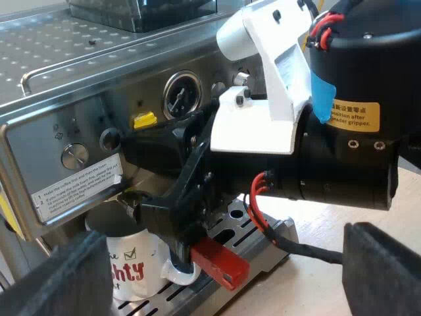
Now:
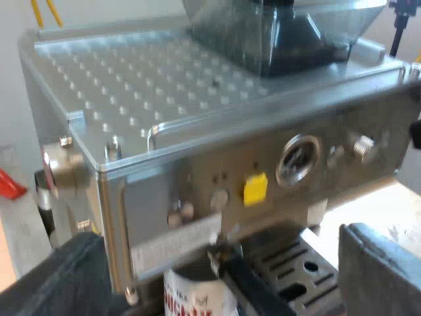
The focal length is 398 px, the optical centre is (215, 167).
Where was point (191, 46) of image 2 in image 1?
[70, 22]
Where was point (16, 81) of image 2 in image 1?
out of view
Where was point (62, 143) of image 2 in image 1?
out of view
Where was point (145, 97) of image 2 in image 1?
[23, 63]
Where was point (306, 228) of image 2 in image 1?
hidden
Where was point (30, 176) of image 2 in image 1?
out of view
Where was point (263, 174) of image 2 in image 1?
[150, 112]
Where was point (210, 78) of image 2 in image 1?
[87, 40]
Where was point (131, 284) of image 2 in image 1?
[44, 233]
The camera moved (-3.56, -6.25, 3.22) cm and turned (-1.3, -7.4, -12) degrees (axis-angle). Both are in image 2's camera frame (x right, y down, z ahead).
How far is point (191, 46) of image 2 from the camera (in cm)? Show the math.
Match in image 1: (70, 22)
Lens distortion: small
With the camera's turn undone = (70, 22) rotated by (1.3, 7.4, 12) degrees = (157, -5)
Parallax in y = -5 - 46 = -51 px
Pixels from centre = -5 - 167 = -172 px
Depth = (focal length × move down - pixels from centre × move ahead) / parallax = (398 × (-6.25) - (-172) × 3.22) / (-51) = (-2487.5 - (-553.84)) / (-51) = -1933.66 / (-51) = 37.9 cm
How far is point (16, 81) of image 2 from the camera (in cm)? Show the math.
Match in image 1: out of view, so can't triangulate
Depth by eye ≈ 68.9 cm
